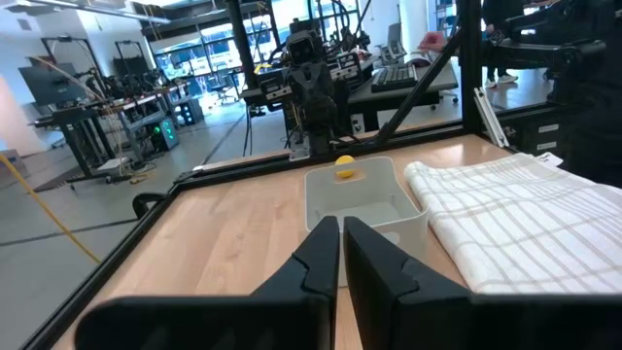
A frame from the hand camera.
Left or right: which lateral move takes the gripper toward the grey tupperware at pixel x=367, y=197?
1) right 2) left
1
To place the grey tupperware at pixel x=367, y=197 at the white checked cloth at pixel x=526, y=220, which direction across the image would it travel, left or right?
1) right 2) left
1
